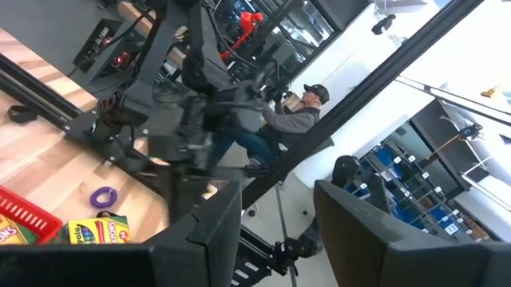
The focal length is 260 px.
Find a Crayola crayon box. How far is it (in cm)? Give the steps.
Pixel: (105, 230)
Edges: (69, 231), (128, 229)
Size in pixels = sqrt((128 - 69)^2 + (231 - 229)^2) = 59 px
Physical size ≈ 9.5 cm
Depth = focal length * physical size / size in pixels = 260 * 9.5 / 59 = 41.9 cm
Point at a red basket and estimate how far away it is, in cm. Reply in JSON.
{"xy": [18, 210], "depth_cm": 35.0}
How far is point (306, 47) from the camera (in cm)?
443.0
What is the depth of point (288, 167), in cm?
62.5
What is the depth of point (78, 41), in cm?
256.7
